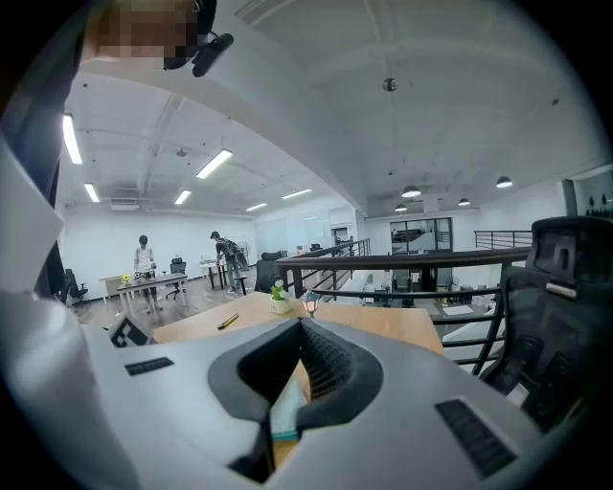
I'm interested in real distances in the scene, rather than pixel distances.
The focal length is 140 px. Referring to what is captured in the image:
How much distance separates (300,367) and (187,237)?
5.889 metres

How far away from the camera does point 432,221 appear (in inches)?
186.67

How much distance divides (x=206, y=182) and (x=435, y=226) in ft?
28.185

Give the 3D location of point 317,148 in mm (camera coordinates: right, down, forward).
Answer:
(169, -1233, 1624)

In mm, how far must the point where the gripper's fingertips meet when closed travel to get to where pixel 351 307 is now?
753

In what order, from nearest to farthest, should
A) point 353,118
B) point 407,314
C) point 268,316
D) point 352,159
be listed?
1. point 407,314
2. point 268,316
3. point 353,118
4. point 352,159

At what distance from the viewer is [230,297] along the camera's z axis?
3.115 m

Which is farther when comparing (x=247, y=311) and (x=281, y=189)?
(x=281, y=189)

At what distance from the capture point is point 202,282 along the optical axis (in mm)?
4379

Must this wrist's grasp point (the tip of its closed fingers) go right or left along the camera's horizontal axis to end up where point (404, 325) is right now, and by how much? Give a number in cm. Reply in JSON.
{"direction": "right", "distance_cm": 43.4}

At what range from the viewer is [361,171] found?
13.031ft

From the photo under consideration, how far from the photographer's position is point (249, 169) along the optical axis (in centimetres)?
354.3

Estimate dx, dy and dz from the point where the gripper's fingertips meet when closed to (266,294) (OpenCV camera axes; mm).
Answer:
(-287, 327, 976)

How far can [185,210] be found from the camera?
4.312 m

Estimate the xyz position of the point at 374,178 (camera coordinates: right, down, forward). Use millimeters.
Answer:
(2381, -2274, 4314)

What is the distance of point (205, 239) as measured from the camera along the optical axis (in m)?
4.983

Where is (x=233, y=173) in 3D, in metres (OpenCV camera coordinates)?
(-2.027, -2.071, 3.637)

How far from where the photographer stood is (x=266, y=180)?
168.95 inches

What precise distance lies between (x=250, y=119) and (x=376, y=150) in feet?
10.904

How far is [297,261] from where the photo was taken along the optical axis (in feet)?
3.400

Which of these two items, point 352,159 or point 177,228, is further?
point 177,228

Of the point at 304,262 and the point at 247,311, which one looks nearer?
the point at 247,311

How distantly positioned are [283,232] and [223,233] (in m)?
2.510

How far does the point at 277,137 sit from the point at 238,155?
8.105 ft

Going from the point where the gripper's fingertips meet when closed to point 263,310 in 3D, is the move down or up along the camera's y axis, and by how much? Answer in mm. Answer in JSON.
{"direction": "down", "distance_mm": 336}

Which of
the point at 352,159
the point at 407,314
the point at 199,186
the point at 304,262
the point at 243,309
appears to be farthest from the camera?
the point at 199,186

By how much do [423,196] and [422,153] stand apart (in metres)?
2.374
